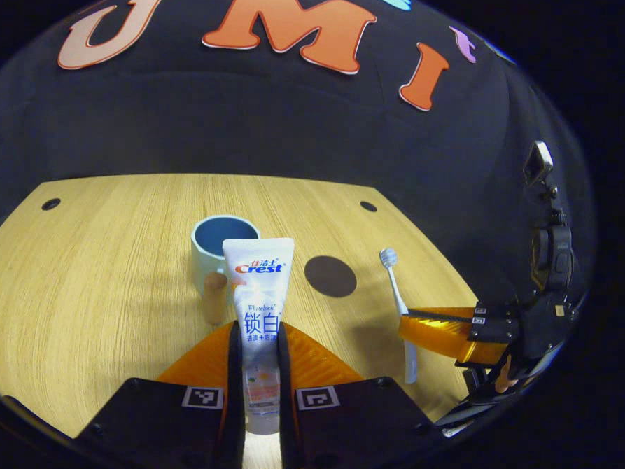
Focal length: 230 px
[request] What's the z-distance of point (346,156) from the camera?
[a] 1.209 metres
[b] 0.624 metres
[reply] b
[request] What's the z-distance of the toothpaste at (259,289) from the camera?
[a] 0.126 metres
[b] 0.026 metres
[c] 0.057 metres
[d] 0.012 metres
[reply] a
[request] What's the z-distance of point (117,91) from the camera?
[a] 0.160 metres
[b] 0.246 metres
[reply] b
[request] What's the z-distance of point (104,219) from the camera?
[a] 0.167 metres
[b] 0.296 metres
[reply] b
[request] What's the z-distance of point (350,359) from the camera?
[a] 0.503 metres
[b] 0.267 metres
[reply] b
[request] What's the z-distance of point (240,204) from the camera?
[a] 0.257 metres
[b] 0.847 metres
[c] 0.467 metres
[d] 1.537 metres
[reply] c
